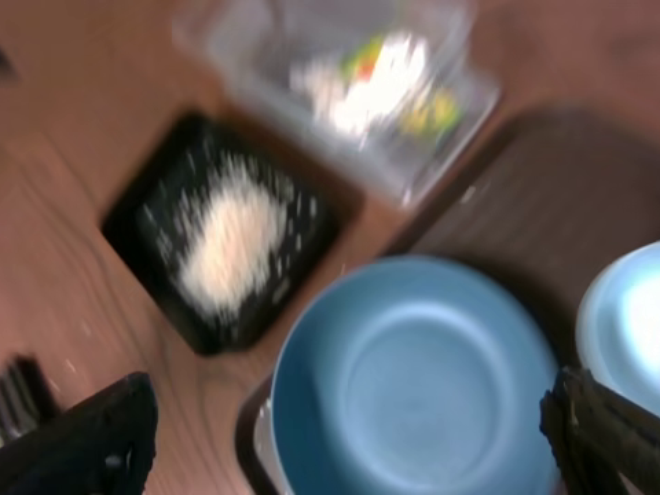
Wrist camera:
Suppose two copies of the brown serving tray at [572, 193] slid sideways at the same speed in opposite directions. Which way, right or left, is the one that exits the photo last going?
Left.
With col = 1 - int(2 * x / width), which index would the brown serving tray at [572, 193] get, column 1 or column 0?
Column 0.
